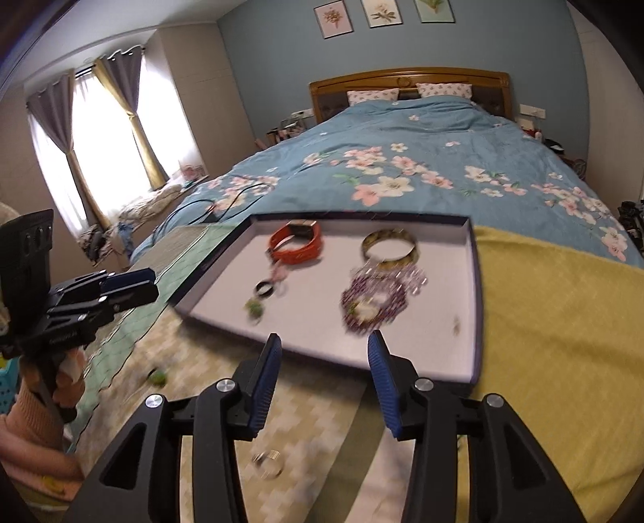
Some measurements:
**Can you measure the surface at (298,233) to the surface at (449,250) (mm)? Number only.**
184

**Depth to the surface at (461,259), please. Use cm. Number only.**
22.6

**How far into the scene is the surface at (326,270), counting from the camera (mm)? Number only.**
262

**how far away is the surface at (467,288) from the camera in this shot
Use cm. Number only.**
19.8

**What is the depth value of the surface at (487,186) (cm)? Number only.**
51.0

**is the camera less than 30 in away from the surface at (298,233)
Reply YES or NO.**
YES.

